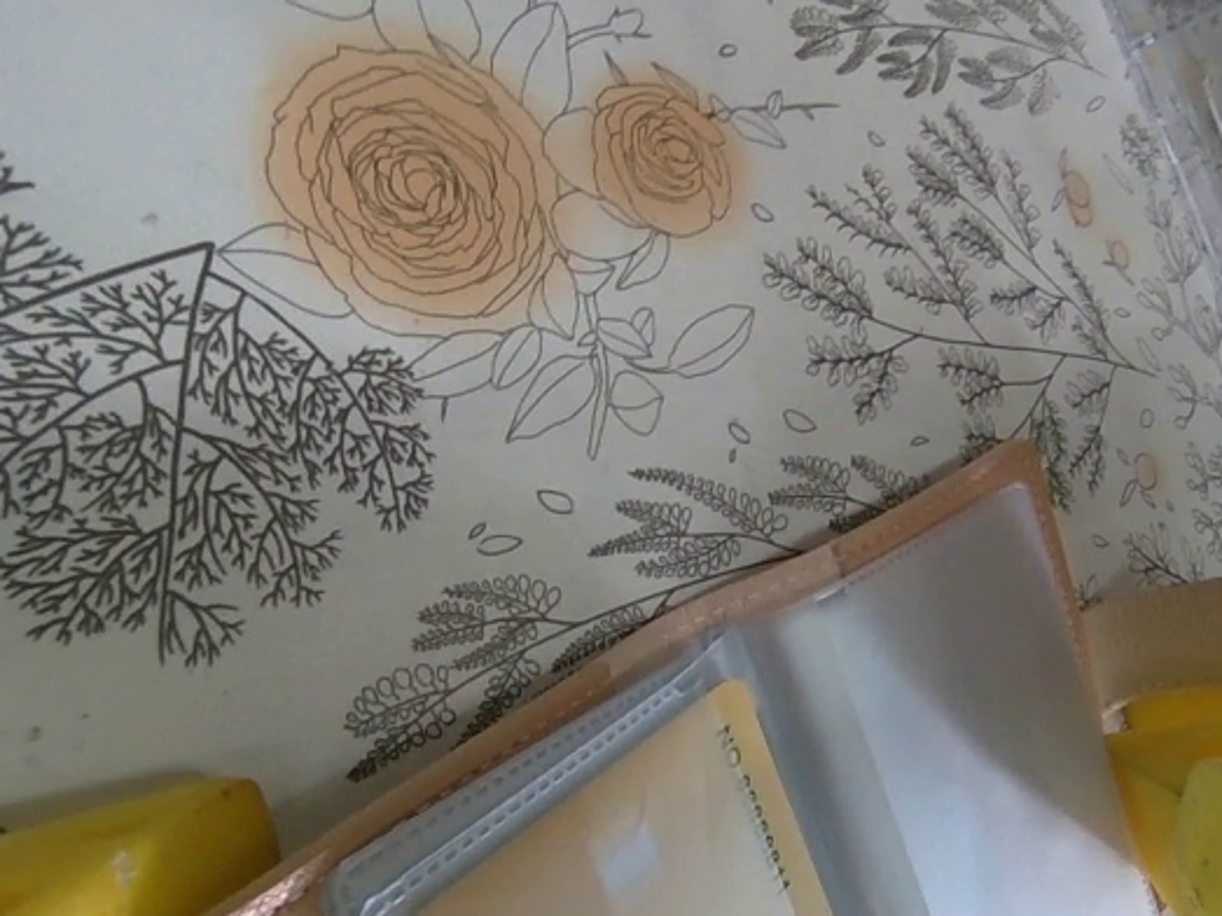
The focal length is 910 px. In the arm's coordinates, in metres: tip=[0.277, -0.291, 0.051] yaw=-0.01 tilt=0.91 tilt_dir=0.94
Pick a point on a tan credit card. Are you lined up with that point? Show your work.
Tan credit card: at (660, 912)
Where the gripper would land if lowered vertically: (610, 800)
Error right in the image ≈ 0.007 m
Error up in the image ≈ -0.014 m
Image right, in the arm's axes = (cos(yaw), sin(yaw)) = (cos(-0.01), sin(-0.01)) = (1.000, -0.010)
Image up, in the arm's axes = (-sin(yaw), cos(yaw)) = (0.010, 1.000)
Move = error right × image right + error up × image up = 0.007 × (1.000, -0.010) + (-0.014) × (0.010, 1.000) = (0.007, -0.014) m
Target = tip + move = (0.277, -0.291) + (0.007, -0.014) = (0.284, -0.305) m
Length of the move = √(0.007² + (-0.014)²) = 0.016 m
Lined up (within 0.02 m)? 0.016 < 0.02, so yes
